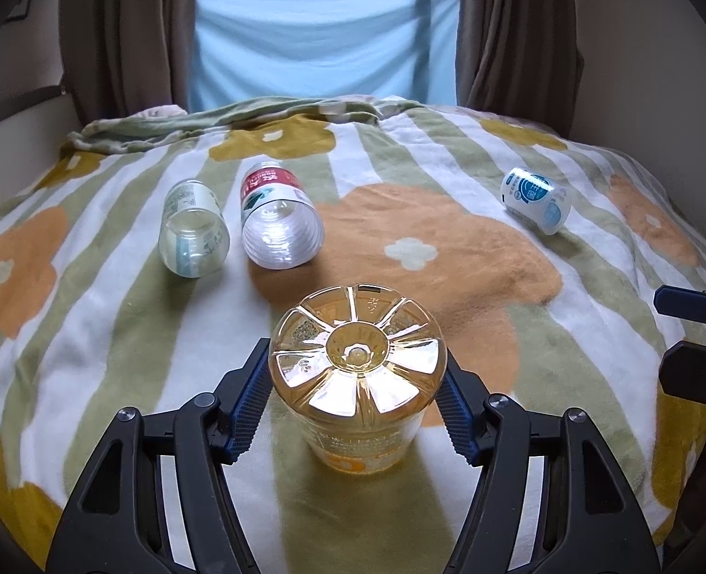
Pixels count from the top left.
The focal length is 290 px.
Prompt: What distance is the spot at (192, 198) from the camera at, in mm? Answer in JSON.
Response: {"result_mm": 221}

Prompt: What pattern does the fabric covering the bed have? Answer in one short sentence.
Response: It has large flowers over green and white stripes.

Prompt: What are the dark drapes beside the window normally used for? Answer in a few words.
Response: Blocking light and giving privacy

Prompt: Which sits further from the lens, the point at (411, 447) or the red-labelled cup at (281, 219)? Answer in JSON.
Response: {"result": "red-labelled cup at (281, 219)"}

Prompt: I need to know which of the blue label at (536, 195) and the fleecy blanket at (120, 322) is farther from the camera. Answer in JSON.
Response: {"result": "blue label"}

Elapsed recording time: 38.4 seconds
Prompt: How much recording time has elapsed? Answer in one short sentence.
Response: The elapsed recording time is 38.4 seconds.

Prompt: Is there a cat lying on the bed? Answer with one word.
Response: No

Prompt: closer to camera: the amber cup at (358, 358) or the point at (415, 73)? Answer in JSON.
Response: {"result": "amber cup at (358, 358)"}

